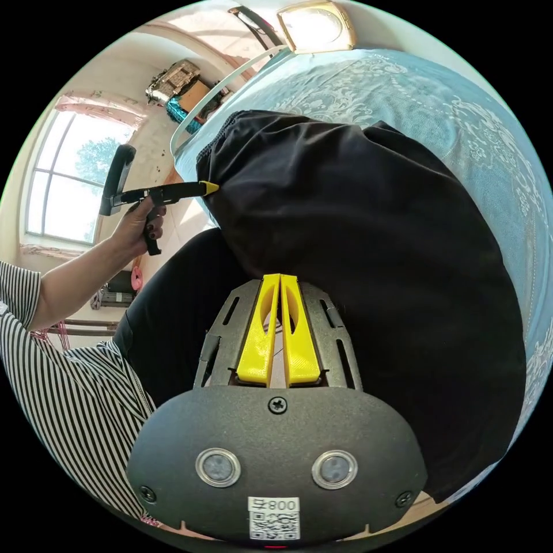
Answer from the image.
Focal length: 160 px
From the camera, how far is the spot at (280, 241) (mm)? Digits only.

225

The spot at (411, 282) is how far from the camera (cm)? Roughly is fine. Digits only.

14

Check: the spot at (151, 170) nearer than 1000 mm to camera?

No.

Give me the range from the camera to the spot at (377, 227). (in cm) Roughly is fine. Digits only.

16

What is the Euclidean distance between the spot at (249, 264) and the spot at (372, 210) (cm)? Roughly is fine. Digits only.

19

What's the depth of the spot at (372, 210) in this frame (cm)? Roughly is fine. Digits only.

17

